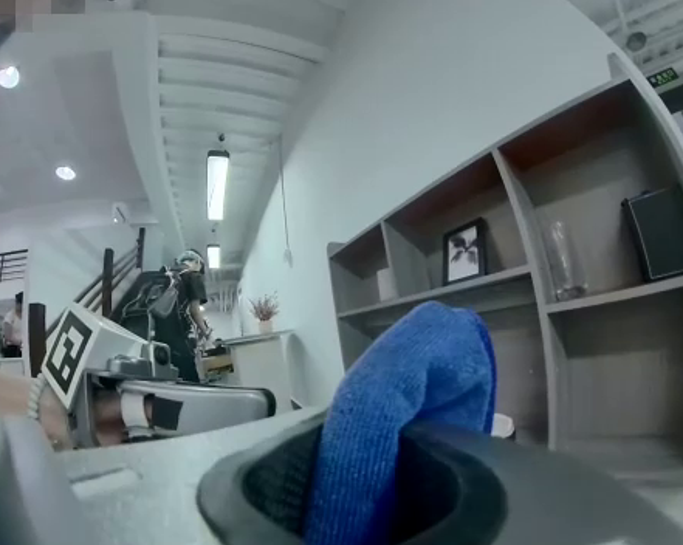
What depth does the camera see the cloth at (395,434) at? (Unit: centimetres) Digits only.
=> 6.9
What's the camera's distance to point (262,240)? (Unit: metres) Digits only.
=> 2.697
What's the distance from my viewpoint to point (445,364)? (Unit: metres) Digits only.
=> 0.086
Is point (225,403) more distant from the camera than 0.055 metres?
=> yes
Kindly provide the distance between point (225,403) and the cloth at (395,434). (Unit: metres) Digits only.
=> 0.114
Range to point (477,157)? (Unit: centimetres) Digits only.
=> 35.9
